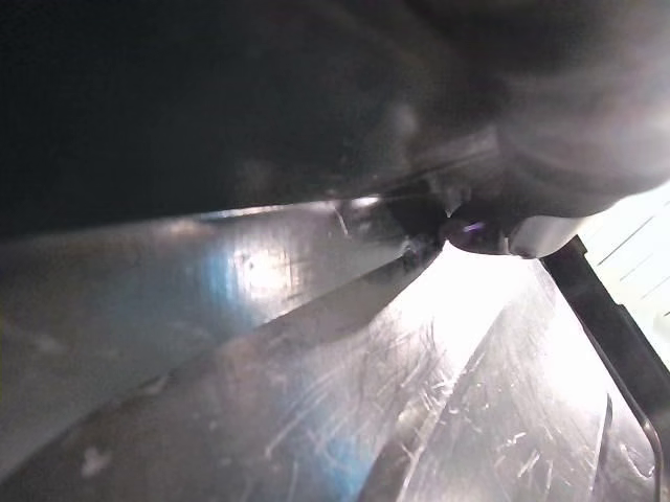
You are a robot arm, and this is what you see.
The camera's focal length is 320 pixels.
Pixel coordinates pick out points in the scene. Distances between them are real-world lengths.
[request] Now find how far point (464,155) is from point (263,245). Roughly is fine.
[reply] approximately 0.06 meters
[request] Using depth, how far is point (247,291) from point (566,143)? Roughly is fine.
[reply] approximately 0.08 meters
[request] Say whether point (464,155) is located less than 0.06 meters from the camera that shot this. Return a boolean.
[reply] false
[request] Which one is less deep in the scene, point (566,143) or point (398,147)?
[reply] point (566,143)
[request] Report the depth value at point (523,178). Roughly is fine.
[reply] approximately 0.08 meters
[request] the depth at point (247,291)? Roughly is fine.
[reply] approximately 0.08 meters
[request] Kindly provide the distance between point (523,178) and point (398,147). Roughly is fine.
[reply] approximately 0.03 meters
